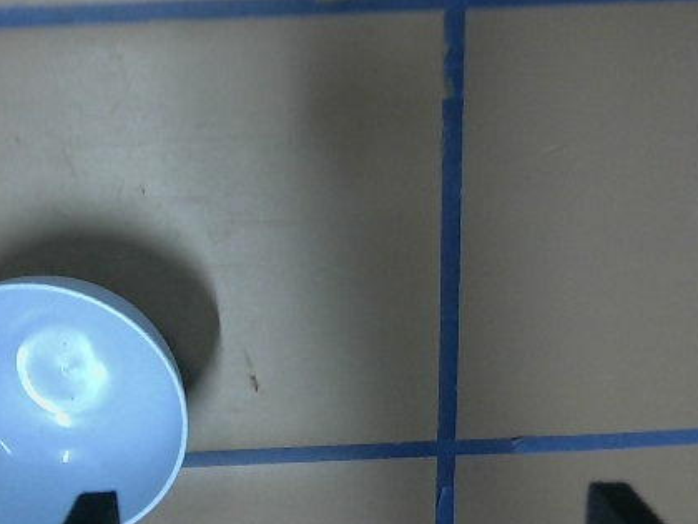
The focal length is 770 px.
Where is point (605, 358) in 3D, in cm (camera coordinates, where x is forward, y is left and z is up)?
(42.4, -13.6, -5.1)

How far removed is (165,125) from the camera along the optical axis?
36.2 centimetres

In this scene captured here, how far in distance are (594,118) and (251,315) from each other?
196 mm

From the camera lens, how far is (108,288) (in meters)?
0.39

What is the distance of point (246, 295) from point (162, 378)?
59 millimetres

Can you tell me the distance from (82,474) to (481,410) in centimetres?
21.5

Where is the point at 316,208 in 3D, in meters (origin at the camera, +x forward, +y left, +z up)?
(0.382, 0.016, 0.027)

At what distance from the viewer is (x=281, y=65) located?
357 mm

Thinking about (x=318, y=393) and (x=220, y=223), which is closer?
(x=220, y=223)

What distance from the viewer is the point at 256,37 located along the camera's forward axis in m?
0.35

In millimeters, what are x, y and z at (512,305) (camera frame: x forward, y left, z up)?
(409, -85, -22)

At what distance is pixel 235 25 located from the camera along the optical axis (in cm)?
34.9

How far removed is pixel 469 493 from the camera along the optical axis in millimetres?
444

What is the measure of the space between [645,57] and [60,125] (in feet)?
0.92

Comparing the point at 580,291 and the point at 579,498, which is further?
the point at 579,498

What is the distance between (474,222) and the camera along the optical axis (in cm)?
39.2

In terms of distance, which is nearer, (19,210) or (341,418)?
(19,210)

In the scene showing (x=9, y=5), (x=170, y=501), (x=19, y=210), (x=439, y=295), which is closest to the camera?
(x=9, y=5)

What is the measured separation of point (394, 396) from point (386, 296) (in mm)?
58

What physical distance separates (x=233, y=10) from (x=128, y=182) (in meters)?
0.10

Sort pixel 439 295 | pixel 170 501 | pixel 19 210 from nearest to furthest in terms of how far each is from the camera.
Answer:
pixel 19 210, pixel 439 295, pixel 170 501

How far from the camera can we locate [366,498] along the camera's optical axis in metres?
0.44

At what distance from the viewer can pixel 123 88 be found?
35.4cm
